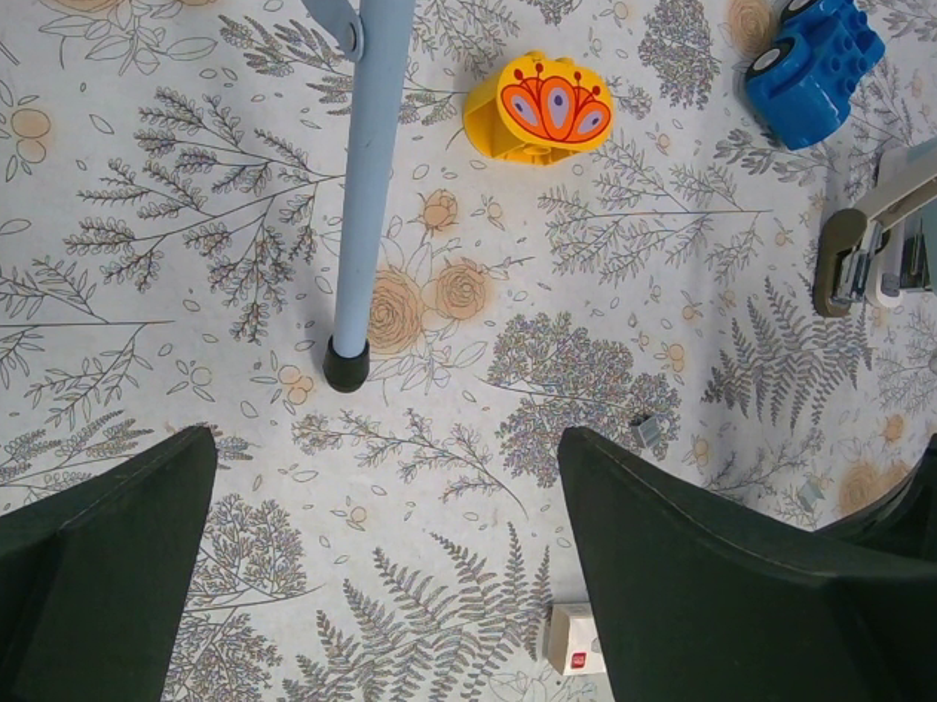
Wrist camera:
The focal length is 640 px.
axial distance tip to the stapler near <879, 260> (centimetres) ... 22.2
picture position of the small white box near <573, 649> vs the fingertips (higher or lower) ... lower
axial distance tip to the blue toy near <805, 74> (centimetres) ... 25.7
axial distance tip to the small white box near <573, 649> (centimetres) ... 1.0
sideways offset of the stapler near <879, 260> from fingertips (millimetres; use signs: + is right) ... 307
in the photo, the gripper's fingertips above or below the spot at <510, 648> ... above
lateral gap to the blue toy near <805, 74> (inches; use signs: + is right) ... 8.8
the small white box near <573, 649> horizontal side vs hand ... right
